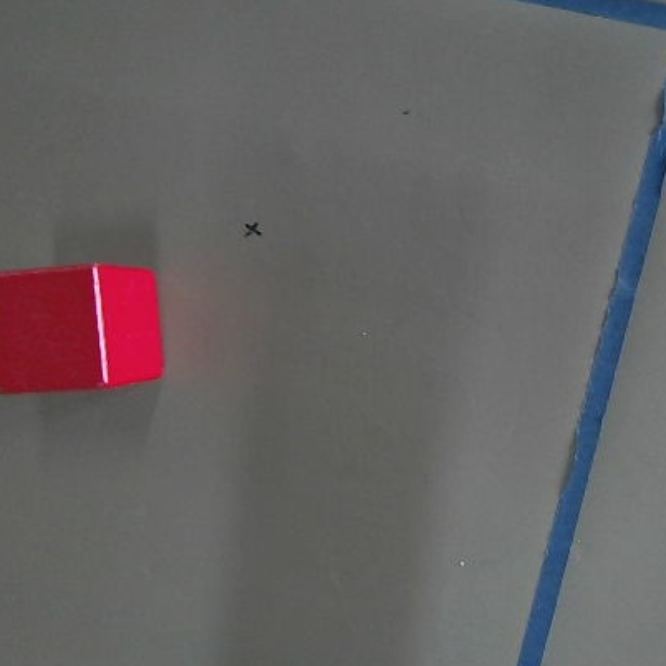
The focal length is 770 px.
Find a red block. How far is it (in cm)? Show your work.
Pixel: (73, 327)
Opposite edges: (69, 267), (79, 388)
Span in pixels = sqrt((79 - 69)**2 + (388 - 267)**2) = 121 px
Actual span ~ 4.8 cm
Depth = focal length * actual span / span in pixels = 770 * 4.8 / 121 = 30.5 cm
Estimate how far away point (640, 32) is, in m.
0.320
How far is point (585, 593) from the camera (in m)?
0.342
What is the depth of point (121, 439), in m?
0.361
